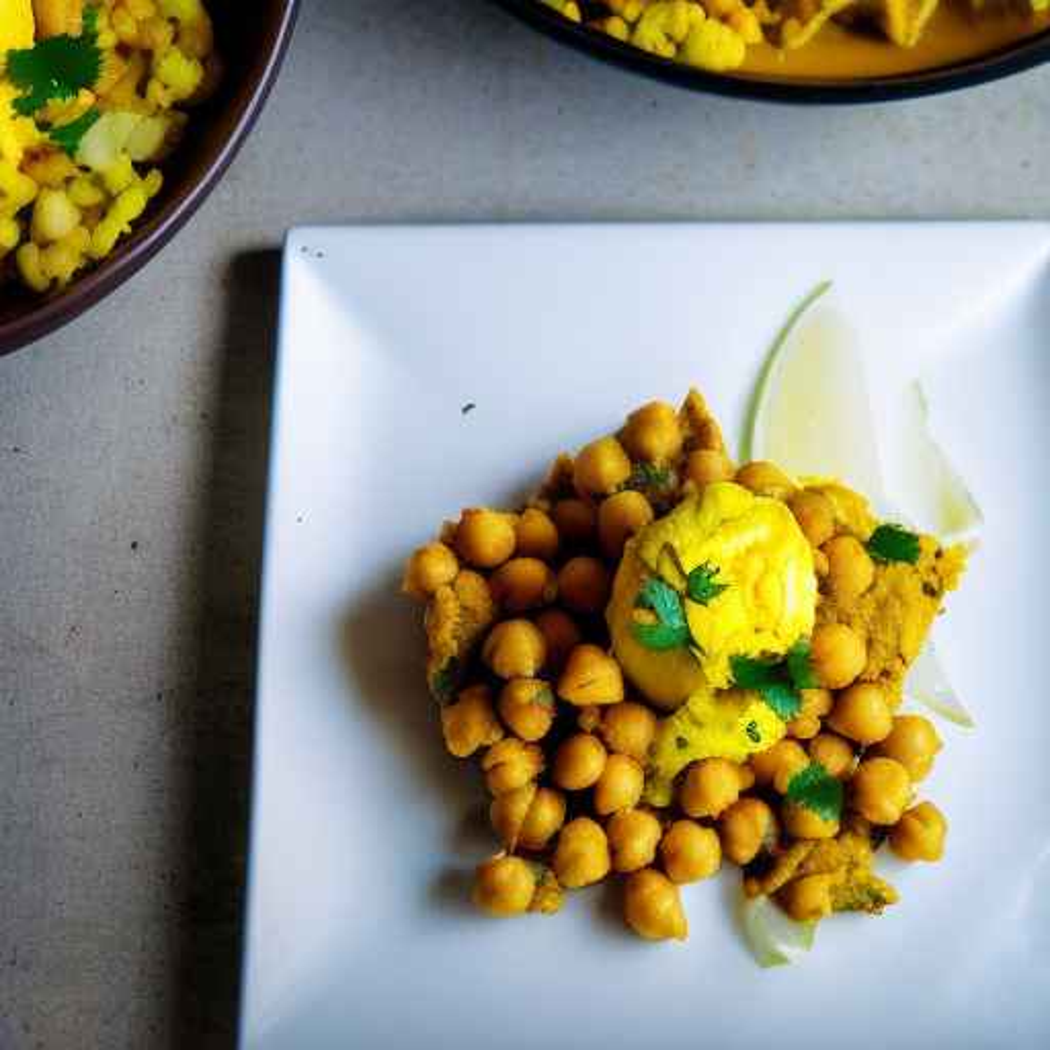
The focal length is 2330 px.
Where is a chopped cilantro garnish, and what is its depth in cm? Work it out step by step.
Pixel: (56, 68)
Opposite edges: (13, 103), (97, 37)
Apparent span = √((97 - 13)² + (103 - 37)²) = 107 px
True span ≈ 1.8 cm
Depth = focal length · true span / apparent span = 2330 · 1.8 / 107 = 39.2 cm
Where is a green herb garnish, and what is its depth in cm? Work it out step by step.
Pixel: (665, 616)
Opposite edges: (655, 577), (667, 649)
Apparent span = √((667 - 655)² + (649 - 577)²) = 73 px
True span ≈ 1.2 cm
Depth = focal length · true span / apparent span = 2330 · 1.2 / 73 = 38.3 cm
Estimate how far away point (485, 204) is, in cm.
47.9
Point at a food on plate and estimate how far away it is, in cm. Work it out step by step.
Pixel: (688, 681)
Opposite edges: (458, 517), (938, 858)
Apparent span = √((938 - 458)² + (858 - 517)²) = 589 px
True span ≈ 10.4 cm
Depth = focal length · true span / apparent span = 2330 · 10.4 / 589 = 41.1 cm
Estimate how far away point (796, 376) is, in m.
0.455
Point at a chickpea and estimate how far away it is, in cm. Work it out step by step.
Pixel: (655, 907)
Opposite edges: (634, 872), (677, 940)
Apparent span = √((677 - 634)² + (940 - 872)²) = 80 px
True span ≈ 1.4 cm
Depth = focal length · true span / apparent span = 2330 · 1.4 / 80 = 40.8 cm
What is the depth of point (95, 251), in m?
0.414
